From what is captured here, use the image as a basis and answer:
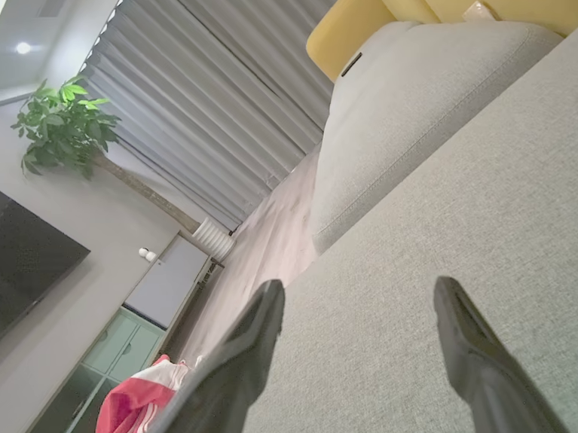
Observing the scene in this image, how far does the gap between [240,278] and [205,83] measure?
2.174 metres

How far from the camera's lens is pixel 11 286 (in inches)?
97.63

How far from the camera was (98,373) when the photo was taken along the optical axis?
7.089ft

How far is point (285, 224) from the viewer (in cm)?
265.3

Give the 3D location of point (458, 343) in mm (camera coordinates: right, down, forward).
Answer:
(38, 28, 76)

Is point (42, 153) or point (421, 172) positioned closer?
point (421, 172)

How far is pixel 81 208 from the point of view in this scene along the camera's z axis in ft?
11.119

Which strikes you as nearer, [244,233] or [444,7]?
[444,7]

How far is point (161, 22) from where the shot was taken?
12.386 feet

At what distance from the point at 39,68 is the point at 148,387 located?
13.983 ft

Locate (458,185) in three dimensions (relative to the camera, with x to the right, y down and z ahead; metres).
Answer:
(0.144, -0.028, 0.304)

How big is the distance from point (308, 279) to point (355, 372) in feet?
0.691

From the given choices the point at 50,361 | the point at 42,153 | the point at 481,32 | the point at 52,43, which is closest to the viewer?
the point at 481,32

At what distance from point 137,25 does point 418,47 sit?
3521 millimetres

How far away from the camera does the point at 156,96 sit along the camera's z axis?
406.6 centimetres

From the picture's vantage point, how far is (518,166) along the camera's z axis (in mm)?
253

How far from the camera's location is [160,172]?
440.6 centimetres

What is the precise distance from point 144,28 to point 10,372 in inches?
119.69

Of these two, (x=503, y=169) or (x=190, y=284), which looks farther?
(x=190, y=284)

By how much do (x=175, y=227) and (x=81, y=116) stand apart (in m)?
1.210

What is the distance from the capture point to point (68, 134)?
3.382m

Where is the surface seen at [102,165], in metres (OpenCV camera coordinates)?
(-1.640, -0.439, 3.685)

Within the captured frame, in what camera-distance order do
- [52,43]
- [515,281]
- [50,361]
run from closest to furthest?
[515,281] < [50,361] < [52,43]
